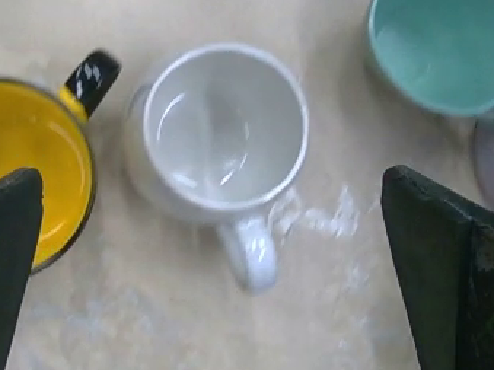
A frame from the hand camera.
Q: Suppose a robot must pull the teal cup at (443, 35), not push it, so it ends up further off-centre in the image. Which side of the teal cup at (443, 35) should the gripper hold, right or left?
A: right
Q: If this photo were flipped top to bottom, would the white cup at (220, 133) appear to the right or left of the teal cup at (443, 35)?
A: left
